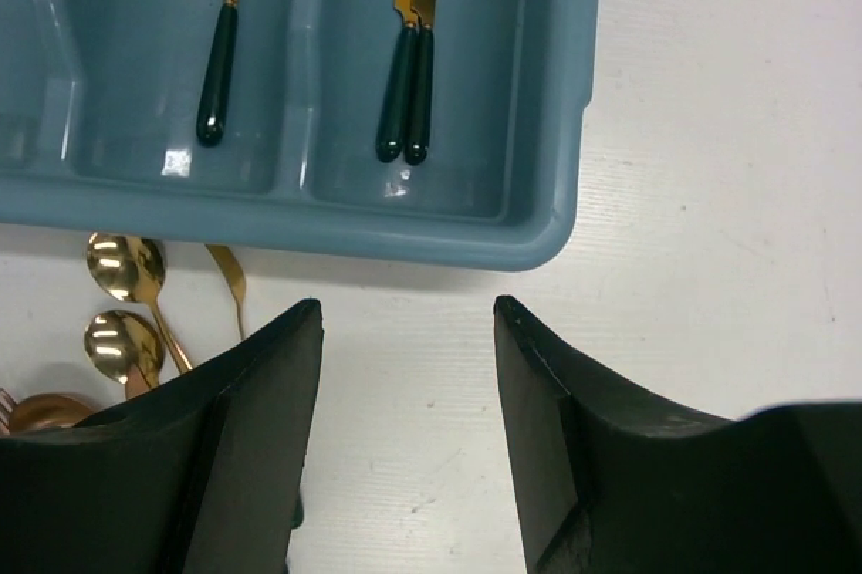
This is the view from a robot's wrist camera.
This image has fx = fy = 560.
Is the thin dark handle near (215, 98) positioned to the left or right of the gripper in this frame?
left
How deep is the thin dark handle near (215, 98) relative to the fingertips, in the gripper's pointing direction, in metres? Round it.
0.19
